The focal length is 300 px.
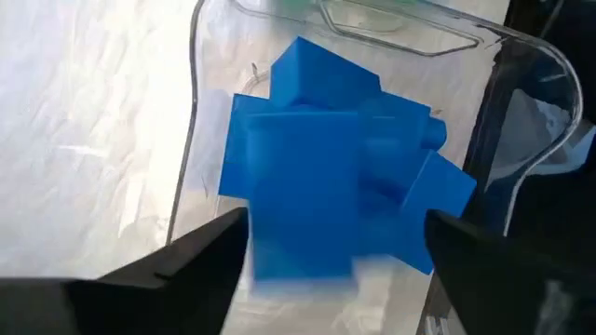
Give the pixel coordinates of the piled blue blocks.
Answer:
[307,177]

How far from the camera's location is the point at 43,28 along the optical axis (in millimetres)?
203

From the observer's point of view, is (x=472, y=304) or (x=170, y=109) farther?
(x=170, y=109)

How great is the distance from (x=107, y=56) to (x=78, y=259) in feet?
0.484

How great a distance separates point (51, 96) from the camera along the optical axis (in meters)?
0.207

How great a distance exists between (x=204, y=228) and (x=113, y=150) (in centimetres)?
17.0

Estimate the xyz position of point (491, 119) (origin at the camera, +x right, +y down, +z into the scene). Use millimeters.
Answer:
(159, -42, 250)

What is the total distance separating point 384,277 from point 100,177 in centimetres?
23.2

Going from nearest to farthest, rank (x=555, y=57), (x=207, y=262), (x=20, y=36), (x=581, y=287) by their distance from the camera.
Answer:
1. (x=581, y=287)
2. (x=207, y=262)
3. (x=20, y=36)
4. (x=555, y=57)

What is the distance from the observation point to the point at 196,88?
219 millimetres

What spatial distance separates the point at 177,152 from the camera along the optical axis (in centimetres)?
22.1

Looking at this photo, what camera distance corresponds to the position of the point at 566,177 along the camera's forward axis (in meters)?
0.258

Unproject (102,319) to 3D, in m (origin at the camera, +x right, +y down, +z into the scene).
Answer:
(-0.029, 0.022, 0.043)

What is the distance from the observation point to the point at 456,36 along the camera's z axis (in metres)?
0.240

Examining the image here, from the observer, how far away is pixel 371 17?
23.0cm

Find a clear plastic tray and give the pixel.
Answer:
[191, 140]

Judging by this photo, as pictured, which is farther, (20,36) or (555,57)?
(555,57)

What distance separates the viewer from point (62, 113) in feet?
0.686

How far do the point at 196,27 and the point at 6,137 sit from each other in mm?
150
